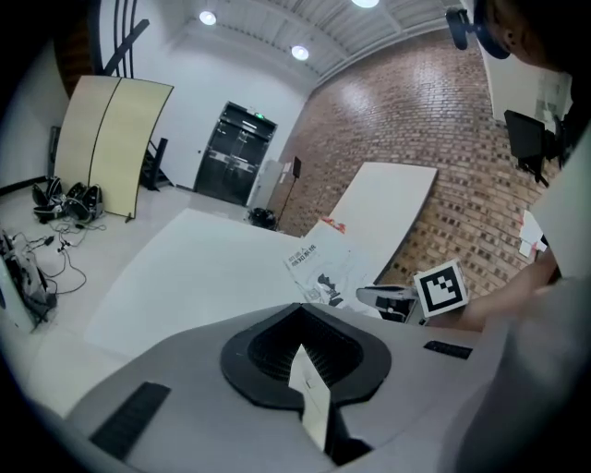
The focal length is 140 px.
The spot at <359, 129> vs the spot at <349, 214>: is the first one farther from the camera? Answer yes or no.
Yes.
The spot at <411, 158> vs the spot at <347, 183>: is the first one farther from the camera? Answer yes or no.
No.
The spot at <189, 132> vs the spot at <343, 198>: is the first one farther from the camera? Answer yes or no.
Yes.
